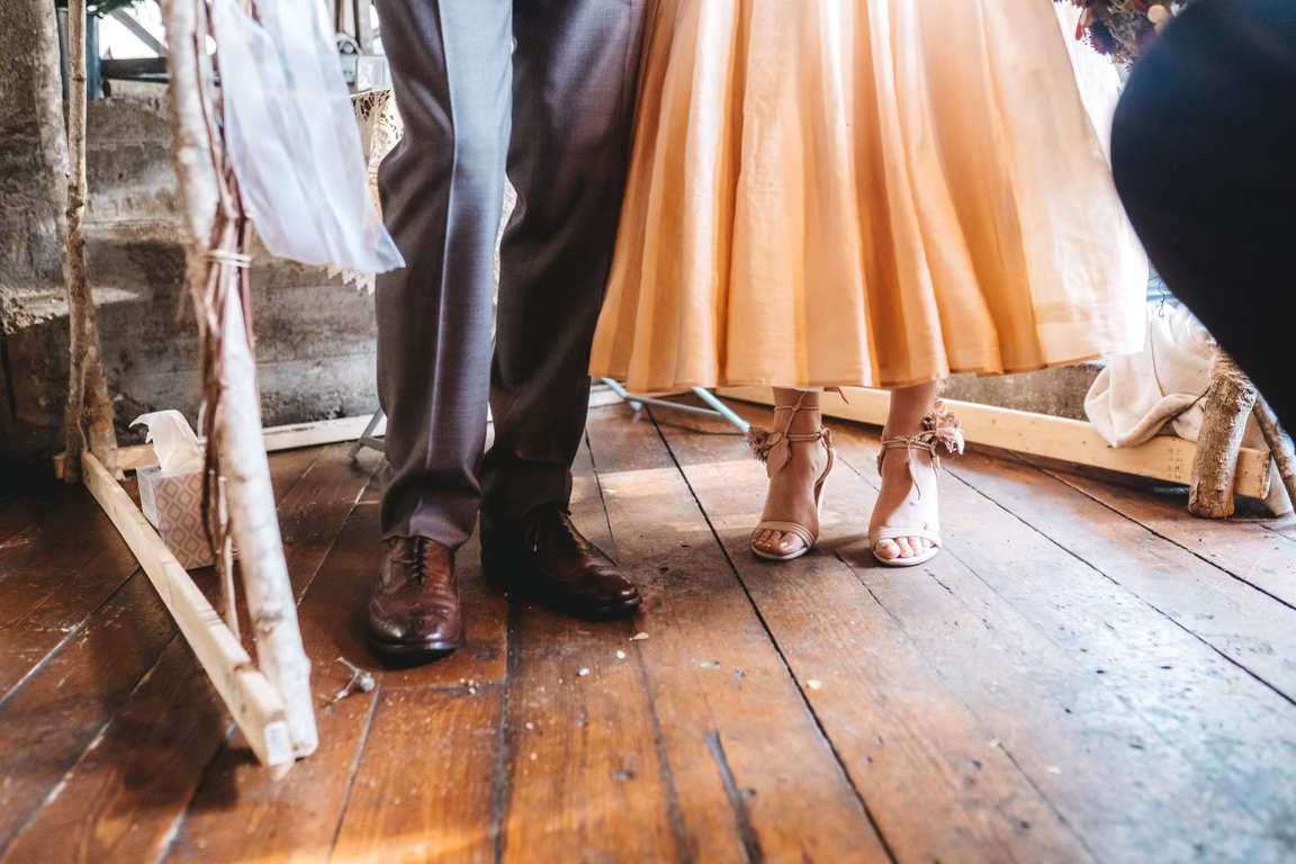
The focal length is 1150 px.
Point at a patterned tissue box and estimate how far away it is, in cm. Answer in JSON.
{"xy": [177, 513], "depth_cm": 152.2}
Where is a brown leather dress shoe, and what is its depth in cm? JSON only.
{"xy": [555, 566], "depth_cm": 136.3}
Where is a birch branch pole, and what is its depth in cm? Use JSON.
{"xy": [1220, 438], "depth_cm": 164.6}
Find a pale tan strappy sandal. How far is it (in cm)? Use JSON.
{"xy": [775, 462], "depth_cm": 154.3}
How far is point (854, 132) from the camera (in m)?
1.35
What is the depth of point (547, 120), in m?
1.34
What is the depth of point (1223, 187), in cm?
93.4
